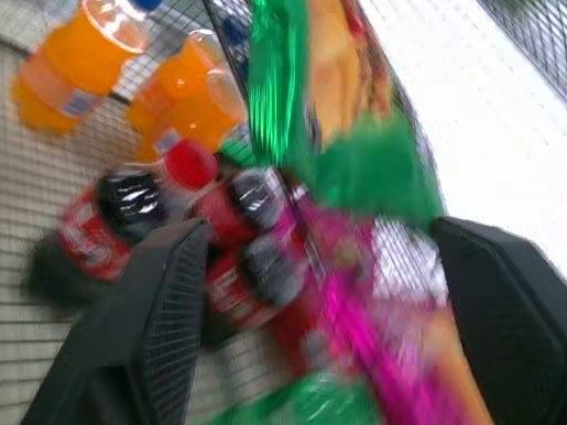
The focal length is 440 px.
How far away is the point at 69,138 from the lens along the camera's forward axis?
39.2 centimetres

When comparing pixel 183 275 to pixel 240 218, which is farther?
pixel 240 218

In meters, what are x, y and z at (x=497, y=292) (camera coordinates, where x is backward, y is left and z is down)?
(-0.076, -0.037, 0.014)

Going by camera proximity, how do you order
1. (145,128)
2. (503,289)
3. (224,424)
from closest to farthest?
1. (503,289)
2. (224,424)
3. (145,128)

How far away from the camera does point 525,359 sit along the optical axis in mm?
68

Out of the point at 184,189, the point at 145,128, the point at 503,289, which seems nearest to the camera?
the point at 503,289

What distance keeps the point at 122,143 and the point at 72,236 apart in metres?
0.23

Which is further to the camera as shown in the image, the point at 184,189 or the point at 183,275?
the point at 184,189

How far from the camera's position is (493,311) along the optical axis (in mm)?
77

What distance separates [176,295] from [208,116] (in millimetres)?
340

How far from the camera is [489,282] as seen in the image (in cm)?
7.8

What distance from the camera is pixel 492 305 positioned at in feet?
0.25

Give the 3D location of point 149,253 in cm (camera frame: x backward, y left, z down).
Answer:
(-7.8, 2.4, 0.7)

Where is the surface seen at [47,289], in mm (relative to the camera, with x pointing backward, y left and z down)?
(-261, 144, 47)

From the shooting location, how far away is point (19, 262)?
29.3 centimetres

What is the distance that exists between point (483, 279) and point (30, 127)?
38.1 cm

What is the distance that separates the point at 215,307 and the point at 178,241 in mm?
245

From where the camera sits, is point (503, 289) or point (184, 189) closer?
point (503, 289)

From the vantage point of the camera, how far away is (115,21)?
311mm

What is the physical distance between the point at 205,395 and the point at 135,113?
29.0 cm

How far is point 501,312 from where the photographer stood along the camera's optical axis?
74 millimetres

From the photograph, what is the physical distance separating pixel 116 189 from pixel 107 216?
0.053 ft

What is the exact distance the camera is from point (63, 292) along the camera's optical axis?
0.26m
